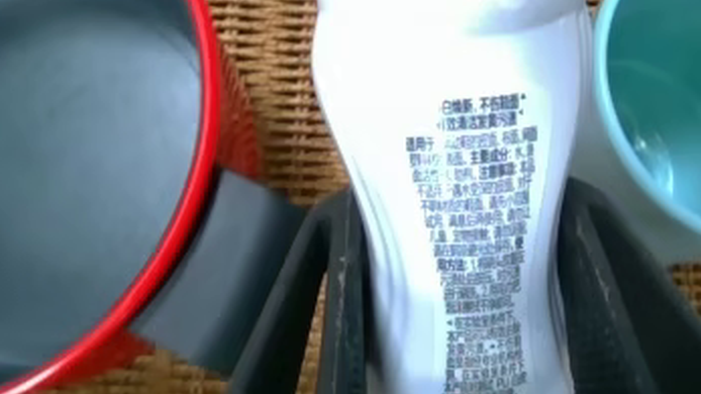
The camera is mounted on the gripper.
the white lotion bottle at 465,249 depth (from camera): 101 millimeters
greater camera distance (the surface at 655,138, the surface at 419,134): The surface at 655,138
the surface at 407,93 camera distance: 99 millimeters
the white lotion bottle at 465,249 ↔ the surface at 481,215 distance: 6 millimeters
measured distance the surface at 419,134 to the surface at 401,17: 17 millimeters
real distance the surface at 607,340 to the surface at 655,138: 154 millimeters
